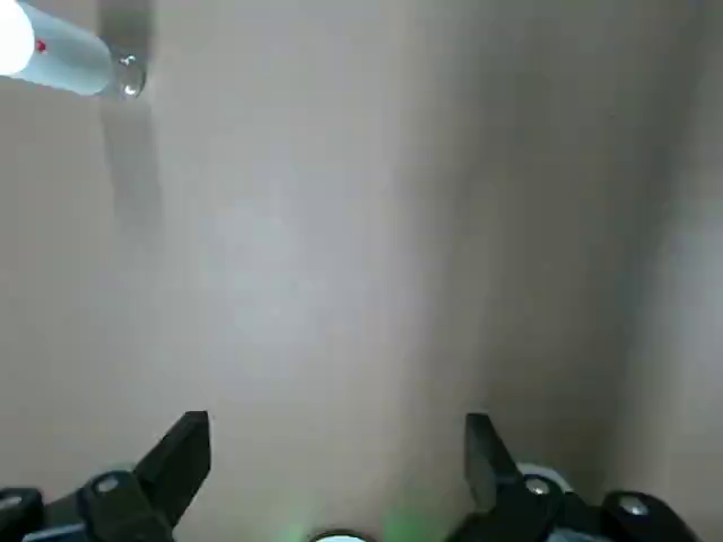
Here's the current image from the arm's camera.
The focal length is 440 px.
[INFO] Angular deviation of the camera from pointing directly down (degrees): 14
